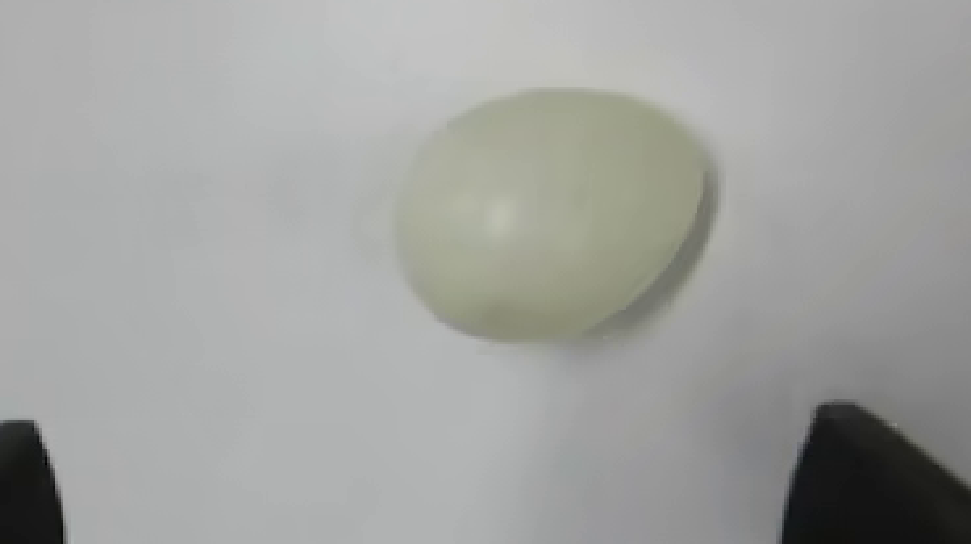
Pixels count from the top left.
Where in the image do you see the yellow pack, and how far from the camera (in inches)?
Not in frame.
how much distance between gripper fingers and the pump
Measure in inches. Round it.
Pump not visible.
